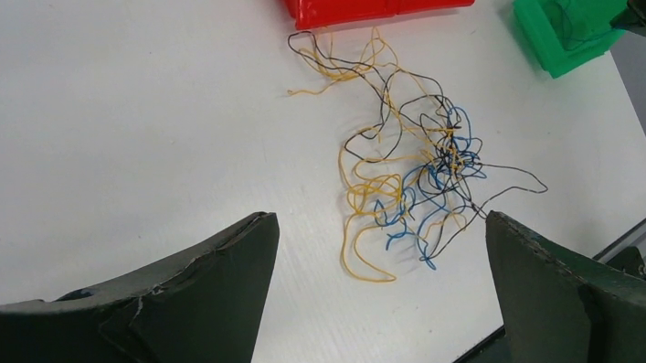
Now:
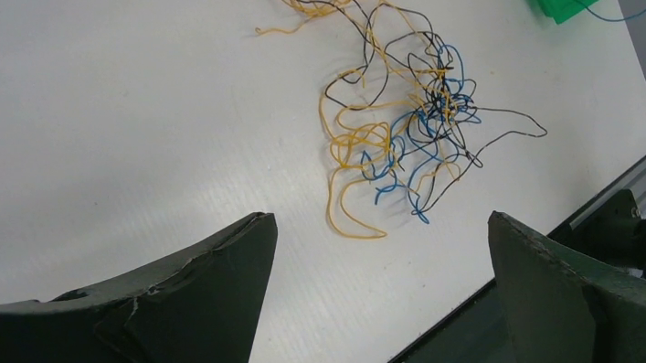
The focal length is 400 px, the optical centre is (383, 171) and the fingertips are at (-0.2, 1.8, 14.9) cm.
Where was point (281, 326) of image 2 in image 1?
[293, 362]
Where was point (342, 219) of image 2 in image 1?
[355, 262]
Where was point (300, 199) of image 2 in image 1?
[317, 242]
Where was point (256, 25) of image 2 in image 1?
[288, 87]
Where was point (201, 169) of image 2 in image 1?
[231, 210]
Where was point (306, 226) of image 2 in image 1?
[321, 267]
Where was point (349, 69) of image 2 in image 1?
[367, 126]
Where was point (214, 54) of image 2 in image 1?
[250, 110]
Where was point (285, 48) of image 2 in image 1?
[312, 107]
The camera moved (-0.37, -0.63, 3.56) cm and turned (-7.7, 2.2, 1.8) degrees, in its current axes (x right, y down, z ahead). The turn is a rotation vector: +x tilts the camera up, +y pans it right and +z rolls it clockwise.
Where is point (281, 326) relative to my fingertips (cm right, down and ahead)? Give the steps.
Same point in image 1: (293, 362)
Lens distortion: small
With the camera's turn undone = (293, 362) rotated by (7.7, -2.2, -1.8) degrees = (287, 304)
Disparity in y = 304 - 326 = -22 px
Pixels from centre = 304 - 171 = 133 px
Depth = (focal length × move down - pixels from centre × move ahead) / disparity = (400 × (-0.63) - 133 × 3.56) / (-22) = (-252 - 473.48) / (-22) = -725.48 / (-22) = 33.0 cm
Right of the camera = (x - centre x) × depth / focal length = (281 - 383) × 33.0 / 400 = -8.4 cm
Down from the camera = (y - centre y) × depth / focal length = (326 - 171) × 33.0 / 400 = 12.8 cm
From the fingertips = (right, down, depth) - fingertips = (-8.4, 12.8, 33.0) - (-0.2, 1.8, 14.9) = (-8.2, 11.0, 18.1) cm
Would the fingertips close on that exact spot? no
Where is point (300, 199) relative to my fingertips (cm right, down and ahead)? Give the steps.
Same point in image 1: (317, 242)
Lens distortion: small
With the camera's turn undone = (317, 242) rotated by (7.7, -2.2, -1.8) degrees = (304, 190)
Disparity in y = 190 - 199 = -9 px, too small to triangulate
Depth by eye ≈ 35.1 cm
Right of the camera = (x - centre x) × depth / focal length = (300 - 383) × 35.1 / 400 = -7.3 cm
Down from the camera = (y - centre y) × depth / focal length = (199 - 171) × 35.1 / 400 = 2.5 cm
From the fingertips = (right, down, depth) - fingertips = (-7.3, 2.5, 35.1) - (-0.2, 1.8, 14.9) = (-7.1, 0.7, 20.2) cm
Would the fingertips close on that exact spot? no
